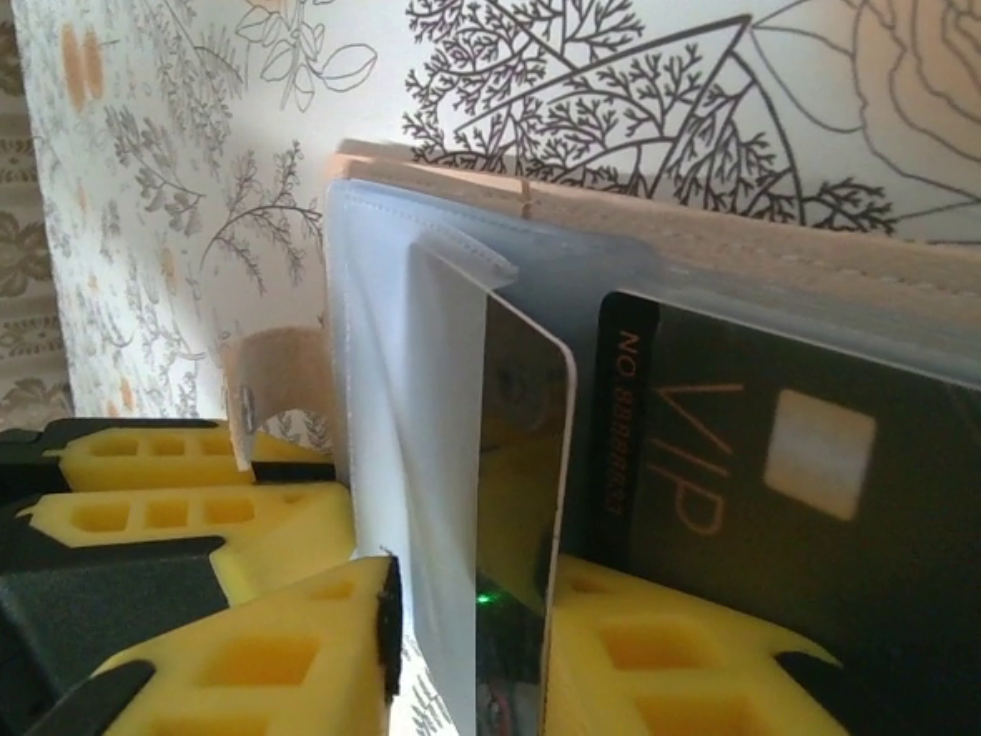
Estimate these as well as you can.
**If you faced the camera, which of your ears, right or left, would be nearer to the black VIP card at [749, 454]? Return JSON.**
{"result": "left"}

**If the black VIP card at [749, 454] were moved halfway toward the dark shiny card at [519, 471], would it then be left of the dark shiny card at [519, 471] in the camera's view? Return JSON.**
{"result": "no"}

